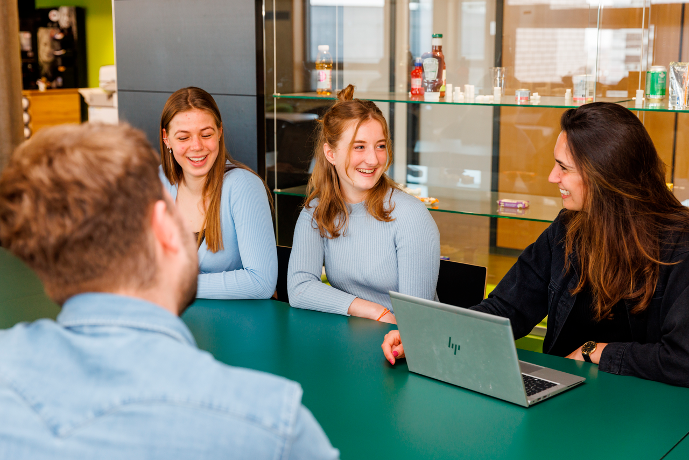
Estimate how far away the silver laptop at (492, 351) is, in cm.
126.4
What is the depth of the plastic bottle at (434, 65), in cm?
305.9
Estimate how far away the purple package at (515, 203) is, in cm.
304.3
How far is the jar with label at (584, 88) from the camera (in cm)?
273.8
